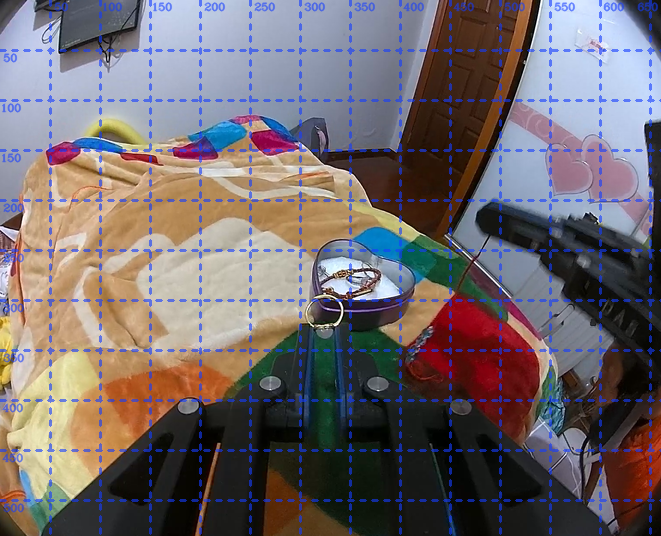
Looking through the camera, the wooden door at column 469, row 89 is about one hundred thirty-two centimetres away.
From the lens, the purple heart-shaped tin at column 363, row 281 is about twenty-five centimetres away.
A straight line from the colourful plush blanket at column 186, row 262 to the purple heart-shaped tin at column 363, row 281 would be nineteen centimetres long.
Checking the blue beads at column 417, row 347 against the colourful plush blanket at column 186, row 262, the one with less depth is the blue beads.
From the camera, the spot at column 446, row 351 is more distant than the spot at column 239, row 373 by four centimetres.
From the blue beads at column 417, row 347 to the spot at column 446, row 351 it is three centimetres.
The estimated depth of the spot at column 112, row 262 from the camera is twenty-three centimetres.
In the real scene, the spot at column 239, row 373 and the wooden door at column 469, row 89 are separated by one hundred ninety-nine centimetres, point to point.
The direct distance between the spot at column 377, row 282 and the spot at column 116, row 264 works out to twenty-nine centimetres.
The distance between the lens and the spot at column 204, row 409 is seven centimetres.
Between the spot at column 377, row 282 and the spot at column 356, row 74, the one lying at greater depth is the spot at column 356, row 74.
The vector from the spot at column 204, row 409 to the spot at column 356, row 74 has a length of one hundred eighty-nine centimetres.
